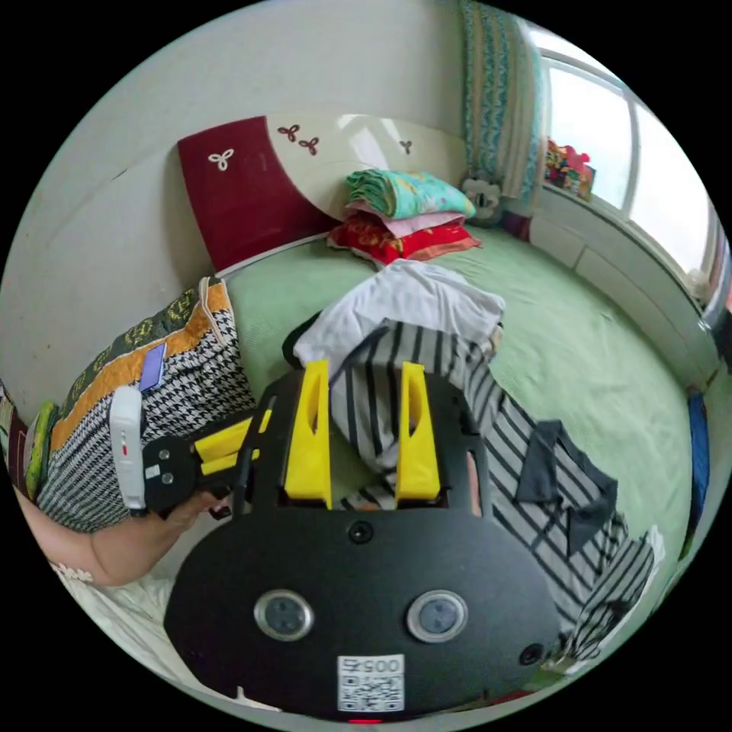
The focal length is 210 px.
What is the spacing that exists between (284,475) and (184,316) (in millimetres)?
798

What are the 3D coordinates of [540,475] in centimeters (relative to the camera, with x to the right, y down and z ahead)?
(29.8, 18.2, 27.0)

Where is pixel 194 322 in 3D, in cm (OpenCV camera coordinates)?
(-53.1, -14.6, 51.5)

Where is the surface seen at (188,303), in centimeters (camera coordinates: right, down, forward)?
(-62.5, -23.3, 56.4)

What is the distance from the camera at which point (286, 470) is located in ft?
0.21

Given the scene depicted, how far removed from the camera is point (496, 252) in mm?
828

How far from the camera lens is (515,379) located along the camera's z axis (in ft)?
1.29

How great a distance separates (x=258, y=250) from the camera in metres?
0.66

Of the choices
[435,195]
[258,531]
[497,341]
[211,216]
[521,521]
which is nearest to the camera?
[258,531]

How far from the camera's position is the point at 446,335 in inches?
13.15

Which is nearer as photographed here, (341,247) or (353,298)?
(353,298)

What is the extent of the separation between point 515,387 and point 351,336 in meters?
0.34

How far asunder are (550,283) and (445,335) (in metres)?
0.83

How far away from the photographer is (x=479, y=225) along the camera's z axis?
104.6 centimetres

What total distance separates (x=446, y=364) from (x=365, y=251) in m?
0.58

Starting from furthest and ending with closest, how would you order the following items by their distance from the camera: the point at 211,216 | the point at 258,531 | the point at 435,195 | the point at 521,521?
the point at 435,195
the point at 211,216
the point at 521,521
the point at 258,531

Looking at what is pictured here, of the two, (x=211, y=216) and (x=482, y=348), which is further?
(x=211, y=216)

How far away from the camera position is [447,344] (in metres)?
0.32

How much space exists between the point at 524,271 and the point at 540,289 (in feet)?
0.47

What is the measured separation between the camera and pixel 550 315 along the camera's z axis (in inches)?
21.24

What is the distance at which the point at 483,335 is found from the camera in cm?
32.8

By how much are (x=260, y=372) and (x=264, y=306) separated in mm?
209

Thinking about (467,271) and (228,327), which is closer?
(228,327)
